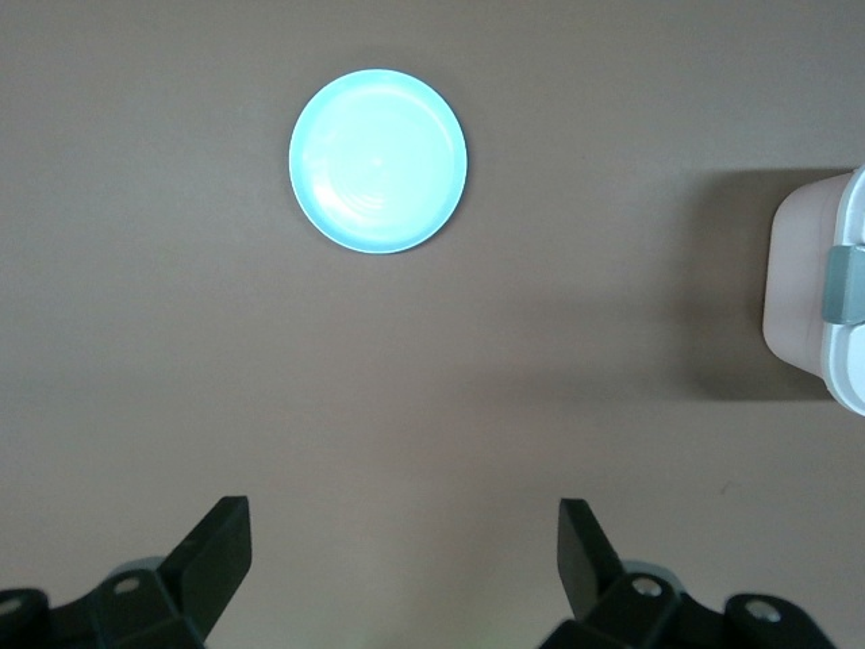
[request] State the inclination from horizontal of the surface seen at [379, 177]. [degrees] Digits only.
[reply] 2
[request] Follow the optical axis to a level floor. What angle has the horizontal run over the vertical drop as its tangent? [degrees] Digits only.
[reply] 8
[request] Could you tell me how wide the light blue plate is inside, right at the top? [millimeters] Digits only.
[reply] 173
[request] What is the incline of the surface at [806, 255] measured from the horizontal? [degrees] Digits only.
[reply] 82
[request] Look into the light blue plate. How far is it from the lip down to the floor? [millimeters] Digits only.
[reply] 13
